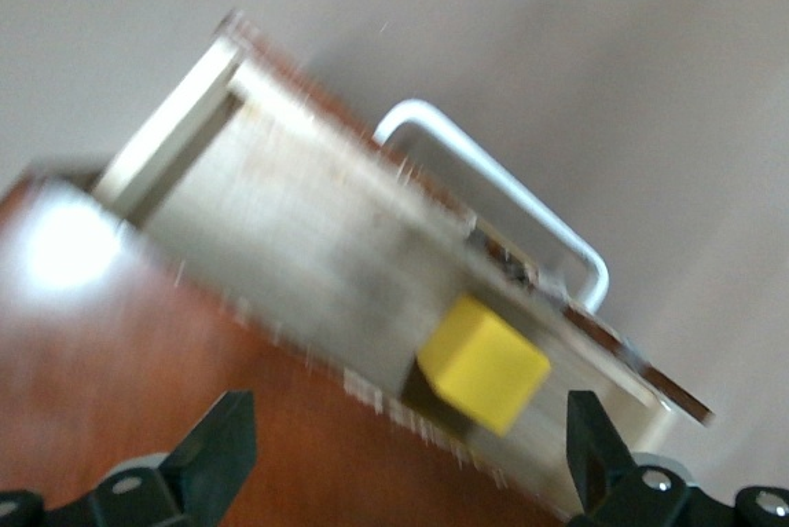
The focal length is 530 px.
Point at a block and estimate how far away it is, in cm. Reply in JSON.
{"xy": [481, 361], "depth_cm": 28.4}
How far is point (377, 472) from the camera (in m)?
0.228
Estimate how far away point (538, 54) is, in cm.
45.4
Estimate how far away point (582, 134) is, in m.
0.473
